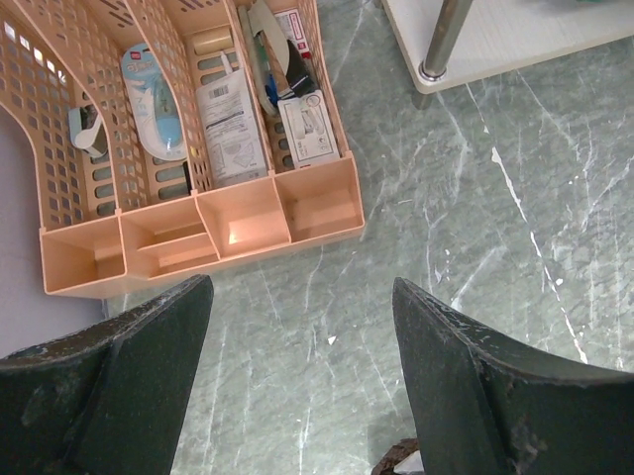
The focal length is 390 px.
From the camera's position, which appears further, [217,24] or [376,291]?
[217,24]

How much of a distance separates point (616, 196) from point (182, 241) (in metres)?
0.504

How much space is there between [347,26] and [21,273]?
48.4cm

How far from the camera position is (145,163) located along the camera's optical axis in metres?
0.485

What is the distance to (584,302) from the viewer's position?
432mm

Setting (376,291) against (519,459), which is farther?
(376,291)

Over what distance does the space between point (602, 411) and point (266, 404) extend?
0.425 metres

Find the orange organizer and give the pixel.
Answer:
(198, 229)

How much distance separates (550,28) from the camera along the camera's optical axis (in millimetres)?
433

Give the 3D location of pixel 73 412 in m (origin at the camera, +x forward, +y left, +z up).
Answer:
(0.068, 0.043, -0.031)

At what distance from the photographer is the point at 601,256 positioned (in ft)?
1.447

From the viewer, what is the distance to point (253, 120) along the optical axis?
0.469 m

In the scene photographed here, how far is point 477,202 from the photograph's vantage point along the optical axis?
0.462m

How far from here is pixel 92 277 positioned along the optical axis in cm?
45.2

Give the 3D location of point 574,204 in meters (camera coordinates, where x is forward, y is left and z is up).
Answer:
(0.455, -0.306, 0.042)

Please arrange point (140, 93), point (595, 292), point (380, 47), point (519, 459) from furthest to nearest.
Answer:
point (380, 47)
point (140, 93)
point (595, 292)
point (519, 459)

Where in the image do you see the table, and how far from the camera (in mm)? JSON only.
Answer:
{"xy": [475, 247], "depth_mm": 451}

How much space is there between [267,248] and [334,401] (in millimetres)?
183

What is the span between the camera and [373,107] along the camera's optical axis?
495mm
